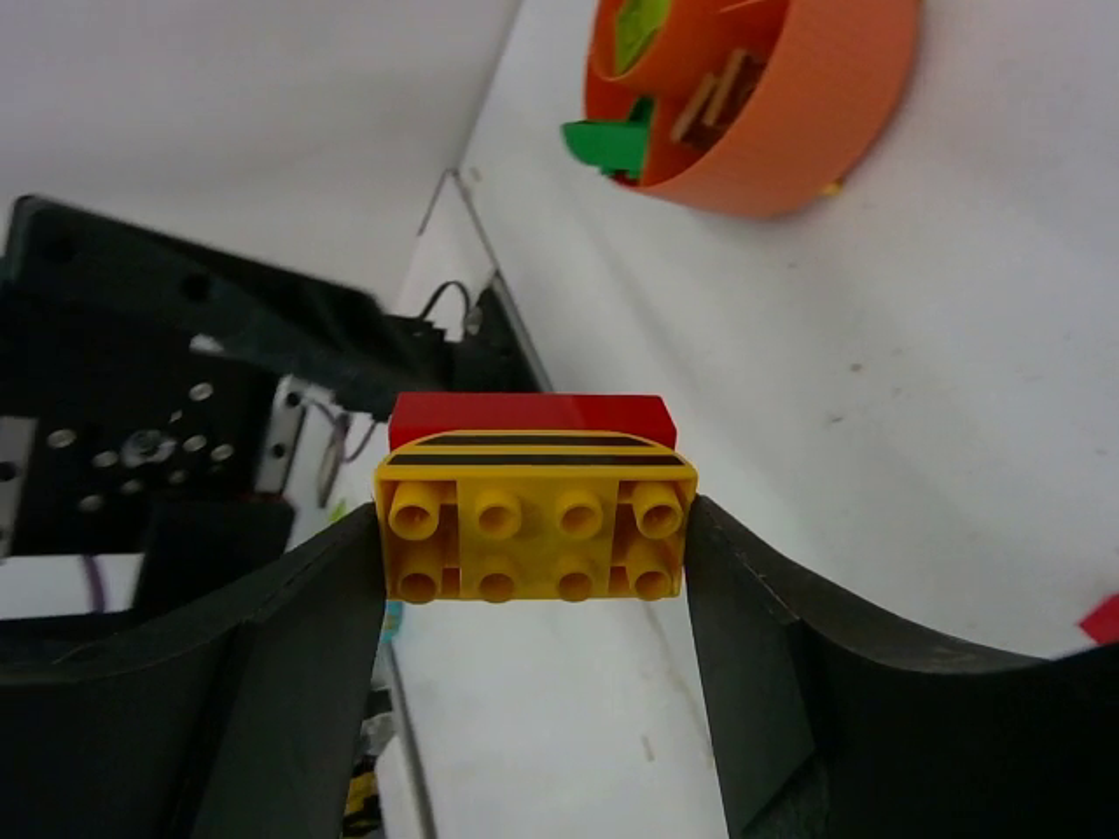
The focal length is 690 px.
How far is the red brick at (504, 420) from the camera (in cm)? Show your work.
Physical size ≈ 6.2 cm
Edge pixels: (390, 422), (670, 418)
Size in the image = sqrt((670 - 390)^2 + (422 - 418)^2) = 280 px
Distance = focal length * physical size / size in the image = 690 * 6.2 / 280 = 15.3 cm
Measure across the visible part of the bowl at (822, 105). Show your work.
Physical size ≈ 15.2 cm
Edge pixels: (586, 109), (894, 109)
Size in the image = 894 - 586 = 308 px
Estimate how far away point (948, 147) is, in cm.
29.6
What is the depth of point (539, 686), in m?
0.552
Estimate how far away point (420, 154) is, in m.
0.755
